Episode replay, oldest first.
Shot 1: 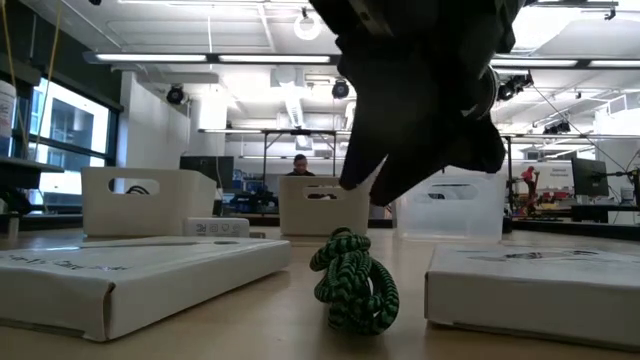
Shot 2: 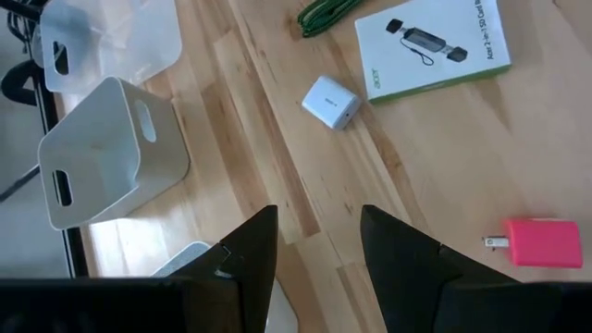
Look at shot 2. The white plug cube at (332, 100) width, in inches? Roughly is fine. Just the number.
2
